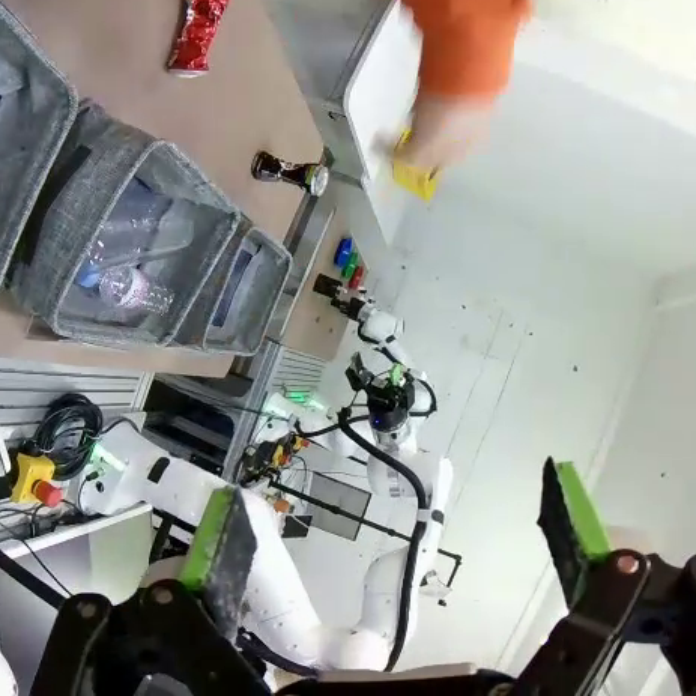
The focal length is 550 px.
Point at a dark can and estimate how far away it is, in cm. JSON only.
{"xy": [283, 169], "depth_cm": 93.6}
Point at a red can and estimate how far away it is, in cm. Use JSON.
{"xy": [200, 5], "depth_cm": 54.7}
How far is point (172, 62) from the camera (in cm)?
57.9
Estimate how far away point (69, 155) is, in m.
0.463
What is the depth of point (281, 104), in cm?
94.2
